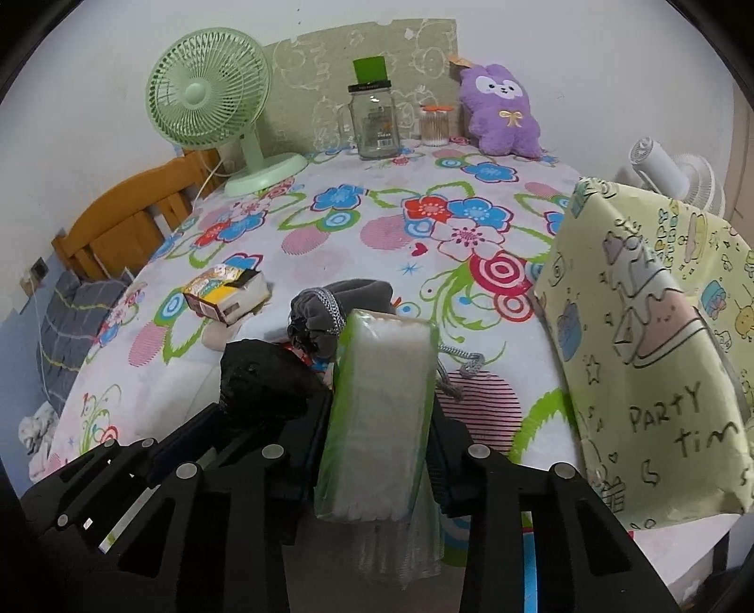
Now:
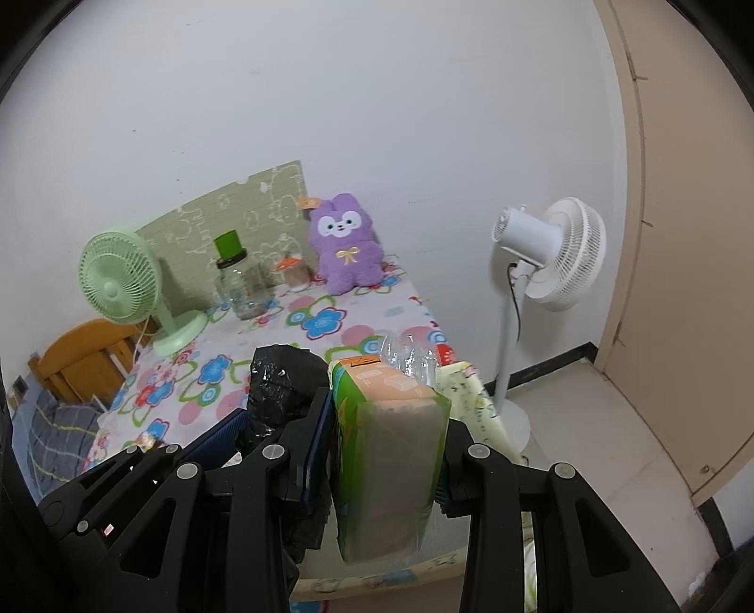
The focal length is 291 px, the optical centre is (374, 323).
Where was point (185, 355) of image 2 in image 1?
[281, 189]
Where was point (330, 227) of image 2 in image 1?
[491, 86]
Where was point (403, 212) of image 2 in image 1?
[550, 105]
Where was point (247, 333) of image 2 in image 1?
[380, 169]
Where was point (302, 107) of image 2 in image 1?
out of view
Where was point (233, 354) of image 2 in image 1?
[366, 184]
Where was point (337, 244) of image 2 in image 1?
[500, 103]
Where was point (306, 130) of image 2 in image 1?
out of view
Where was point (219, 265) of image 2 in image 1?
[352, 88]
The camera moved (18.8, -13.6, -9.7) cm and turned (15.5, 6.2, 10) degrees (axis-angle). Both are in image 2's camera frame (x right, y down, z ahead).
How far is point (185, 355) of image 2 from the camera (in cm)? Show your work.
In image 1: (281, 189)
Lens distortion: too large to triangulate
Estimated depth ~ 53.3 cm
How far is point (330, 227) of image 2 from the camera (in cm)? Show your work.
In image 1: (491, 86)
Lens distortion: too large to triangulate
Estimated depth ~ 57.7 cm
